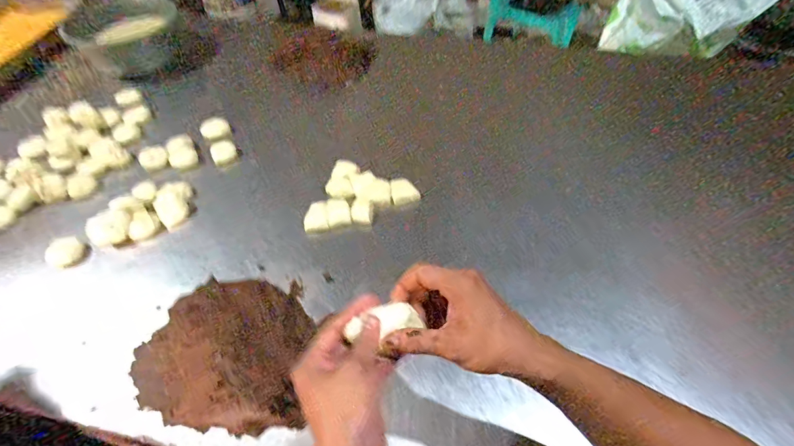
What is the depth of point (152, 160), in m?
0.859
